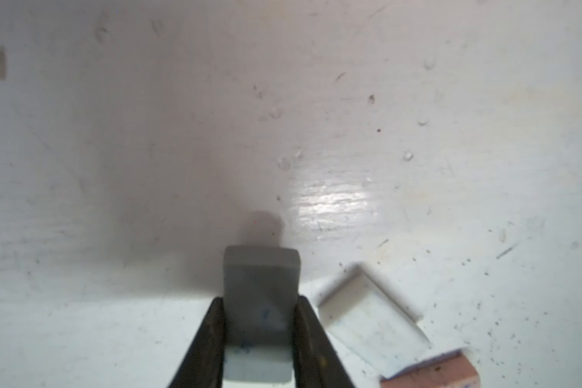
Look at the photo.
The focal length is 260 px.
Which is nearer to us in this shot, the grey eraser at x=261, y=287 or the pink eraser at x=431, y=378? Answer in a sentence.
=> Of the grey eraser at x=261, y=287 and the pink eraser at x=431, y=378, the lower depth value goes to the grey eraser.
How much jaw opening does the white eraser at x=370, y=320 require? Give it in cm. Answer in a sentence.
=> The width across the white eraser at x=370, y=320 works out to 2.6 cm.
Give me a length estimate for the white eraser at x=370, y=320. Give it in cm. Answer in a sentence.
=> From one end to the other, the white eraser at x=370, y=320 is roughly 4.9 cm.
